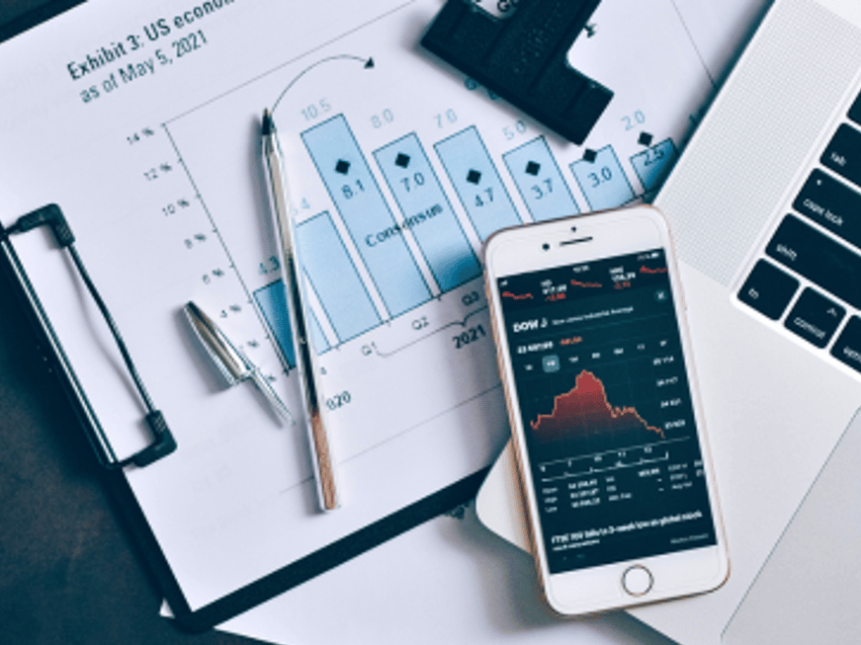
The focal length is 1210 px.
Input: Would you say the metal clip on clipboard at 60,354 sits under 31 centimetres away from the camera?
Output: No.
Input: From the camera, how far is the pen at 298,317?
Output: Approximately 44.1 centimetres.
Input: Please report the distance between the lens and the spot at 367,459.
Output: Approximately 45.1 centimetres.
